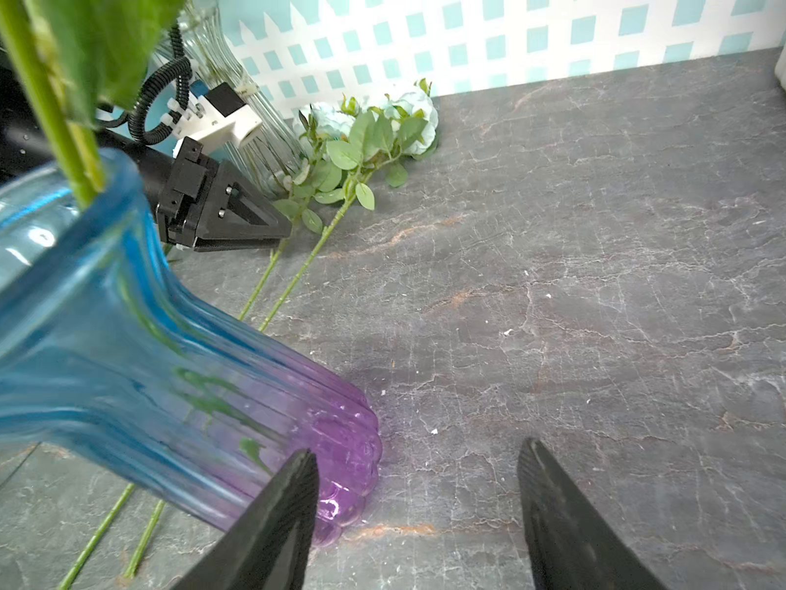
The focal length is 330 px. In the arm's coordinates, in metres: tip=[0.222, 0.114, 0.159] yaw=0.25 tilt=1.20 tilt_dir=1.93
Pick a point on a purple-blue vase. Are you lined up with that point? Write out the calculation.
Purple-blue vase: pixel (94, 361)
Where the gripper would land if lowered straight down: (481, 540)
Offset right in the picture: about -0.082 m
Offset up in the picture: about 0.021 m
Picture right, in the arm's axes = (cos(yaw), sin(yaw)) = (cos(0.25), sin(0.25)) = (0.969, 0.247)
Picture up, in the arm's axes = (-sin(yaw), cos(yaw)) = (-0.247, 0.969)
Move = offset right * picture right + offset up * picture up = -0.082 * (0.969, 0.247) + 0.021 * (-0.247, 0.969) = (-0.085, 0.000) m
New position = tip + move = (0.222, 0.114) + (-0.085, 0.000) = (0.137, 0.114) m
Distance to move = sqrt((-0.085)^2 + 0.000^2) = 0.085 m
Lined up (within 0.02 m)? 0.085 >= 0.02, so no
